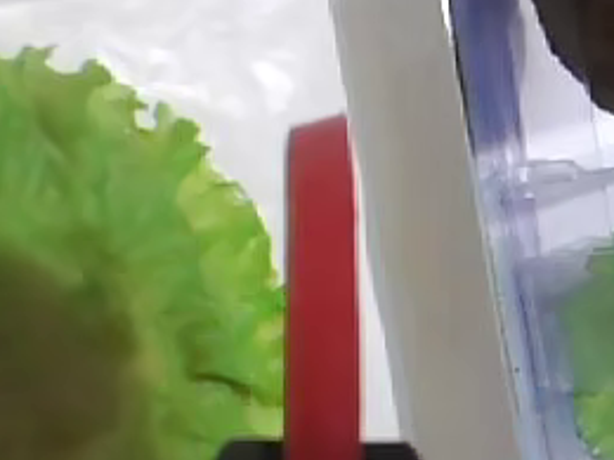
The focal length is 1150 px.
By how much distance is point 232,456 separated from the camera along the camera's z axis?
0.112m

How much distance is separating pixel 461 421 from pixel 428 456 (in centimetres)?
1.2

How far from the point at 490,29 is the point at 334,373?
0.716 feet

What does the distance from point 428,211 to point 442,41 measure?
39 millimetres

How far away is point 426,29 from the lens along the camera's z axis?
261mm

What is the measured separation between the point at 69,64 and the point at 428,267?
100mm

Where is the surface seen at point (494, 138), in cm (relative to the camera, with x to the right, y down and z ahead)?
(5.0, -2.5, 31.0)

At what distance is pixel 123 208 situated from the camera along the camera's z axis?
0.194 m

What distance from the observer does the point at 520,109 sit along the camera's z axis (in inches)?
12.58

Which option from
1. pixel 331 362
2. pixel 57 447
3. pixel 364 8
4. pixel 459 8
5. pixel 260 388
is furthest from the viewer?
pixel 459 8

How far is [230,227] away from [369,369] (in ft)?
0.232

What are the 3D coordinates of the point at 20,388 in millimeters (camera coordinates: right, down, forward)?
(-44, 24, 179)

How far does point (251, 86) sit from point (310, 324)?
0.140 m

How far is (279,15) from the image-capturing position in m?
0.252

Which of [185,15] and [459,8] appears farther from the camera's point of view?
[459,8]

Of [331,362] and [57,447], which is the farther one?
[57,447]

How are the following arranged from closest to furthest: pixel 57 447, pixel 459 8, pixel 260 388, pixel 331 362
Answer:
pixel 331 362 → pixel 57 447 → pixel 260 388 → pixel 459 8

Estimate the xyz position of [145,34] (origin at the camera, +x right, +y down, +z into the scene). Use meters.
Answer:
(-0.031, -0.038, 0.225)

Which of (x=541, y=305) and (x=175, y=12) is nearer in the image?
(x=175, y=12)

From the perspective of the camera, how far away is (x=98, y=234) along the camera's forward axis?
190 millimetres

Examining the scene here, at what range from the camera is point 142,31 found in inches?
8.85

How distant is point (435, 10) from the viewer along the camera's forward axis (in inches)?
10.24

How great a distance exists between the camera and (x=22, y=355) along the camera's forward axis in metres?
0.179
